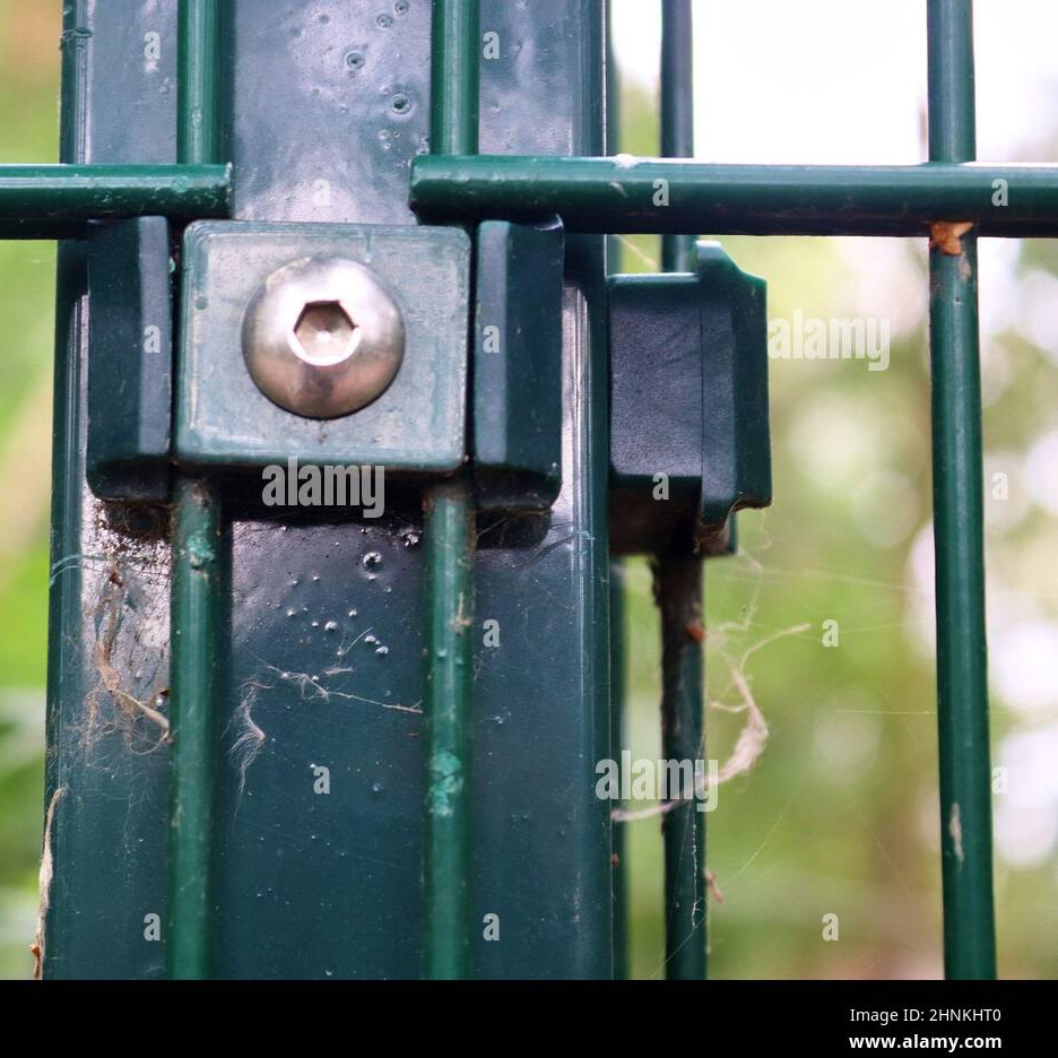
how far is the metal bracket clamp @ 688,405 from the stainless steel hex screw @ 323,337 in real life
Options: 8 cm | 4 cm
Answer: 4 cm
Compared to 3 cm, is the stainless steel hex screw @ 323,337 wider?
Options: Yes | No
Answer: No
